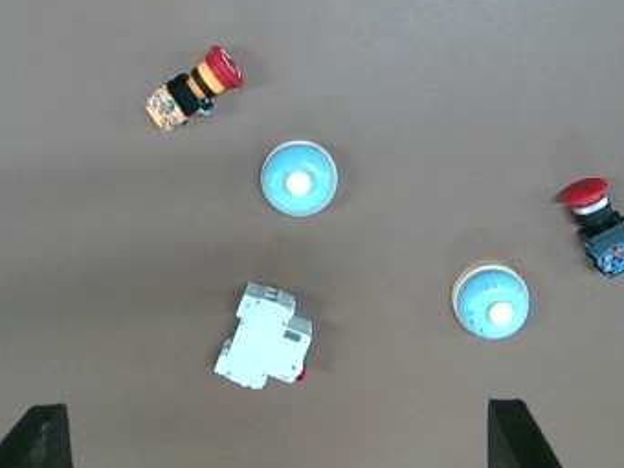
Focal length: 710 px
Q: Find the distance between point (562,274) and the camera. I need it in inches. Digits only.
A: 24.3
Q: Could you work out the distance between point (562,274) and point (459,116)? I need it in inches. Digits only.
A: 6.5
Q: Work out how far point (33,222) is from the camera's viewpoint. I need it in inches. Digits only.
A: 24.4
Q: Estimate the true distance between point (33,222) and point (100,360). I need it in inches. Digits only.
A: 5.3
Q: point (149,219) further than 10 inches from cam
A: yes
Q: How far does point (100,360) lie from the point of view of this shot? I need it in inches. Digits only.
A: 25.5
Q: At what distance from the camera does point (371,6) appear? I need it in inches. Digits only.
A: 22.4
